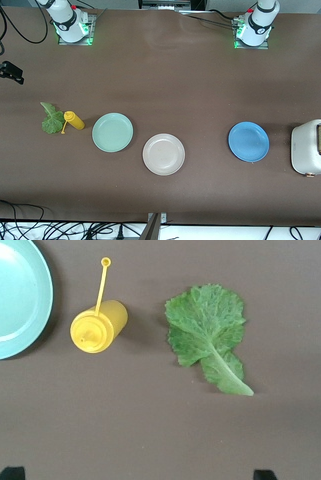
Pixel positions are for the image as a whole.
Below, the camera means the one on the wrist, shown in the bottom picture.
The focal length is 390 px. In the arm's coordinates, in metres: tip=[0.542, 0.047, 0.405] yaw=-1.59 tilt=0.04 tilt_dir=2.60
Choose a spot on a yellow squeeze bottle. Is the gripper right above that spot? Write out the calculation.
Yellow squeeze bottle: at (98, 326)
Where the gripper would land: (163, 337)
Offset right in the picture ≈ -0.066 m
Offset up in the picture ≈ 0.036 m
Picture right, in the arm's axes = (cos(yaw), sin(yaw)) = (cos(-1.59), sin(-1.59)) = (-0.019, -1.000)
Picture up, in the arm's axes = (-sin(yaw), cos(yaw)) = (1.000, -0.019)
Move = offset right × picture right + offset up × picture up = -0.066 × (-0.019, -1.000) + 0.036 × (1.000, -0.019) = (0.037, 0.065) m
Goal = tip + move = (0.542, 0.047) + (0.037, 0.065) = (0.579, 0.112) m
Distance to move = √(0.037² + 0.065²) = 0.075 m
Lined up (within 0.02 m)? 0.075 ≥ 0.02, so no
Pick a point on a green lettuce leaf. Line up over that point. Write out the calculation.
Green lettuce leaf: at (206, 330)
Where the gripper would land: (163, 337)
Offset right in the picture ≈ 0.060 m
Offset up in the picture ≈ 0.014 m
Picture right, in the arm's axes = (cos(yaw), sin(yaw)) = (cos(-1.59), sin(-1.59)) = (-0.019, -1.000)
Picture up, in the arm's axes = (-sin(yaw), cos(yaw)) = (1.000, -0.019)
Move = offset right × picture right + offset up × picture up = 0.060 × (-0.019, -1.000) + 0.014 × (1.000, -0.019) = (0.013, -0.060) m
Goal = tip + move = (0.542, 0.047) + (0.013, -0.060) = (0.555, -0.013) m
Distance to move = √(0.013² + (-0.060)²) = 0.061 m
Lined up to begin with (within 0.02 m)? 0.061 ≥ 0.02, so no
